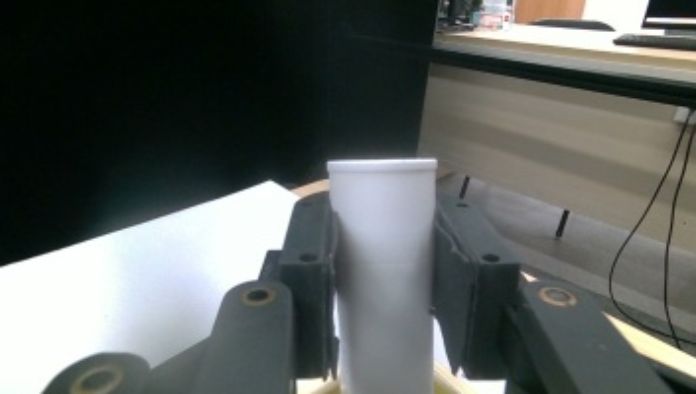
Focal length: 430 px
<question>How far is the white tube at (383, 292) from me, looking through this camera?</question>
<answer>Close to 92 millimetres.</answer>
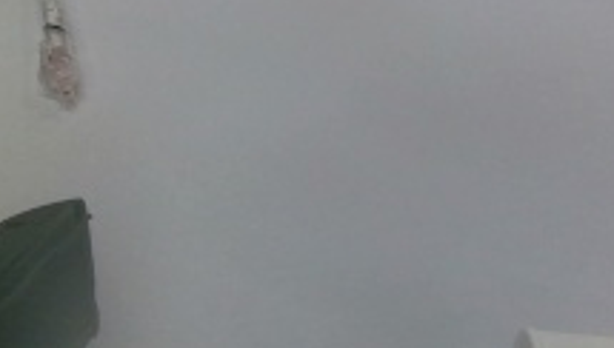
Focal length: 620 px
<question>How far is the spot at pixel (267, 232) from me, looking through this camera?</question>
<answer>Close to 202 millimetres.</answer>
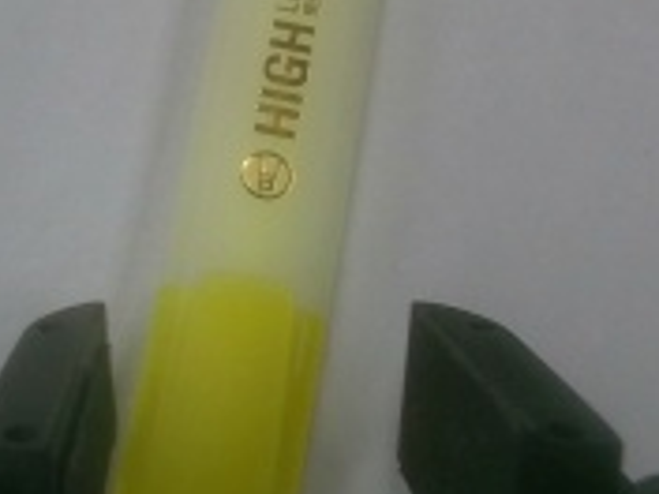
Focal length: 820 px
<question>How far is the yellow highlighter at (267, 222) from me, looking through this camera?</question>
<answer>Close to 123 millimetres.</answer>
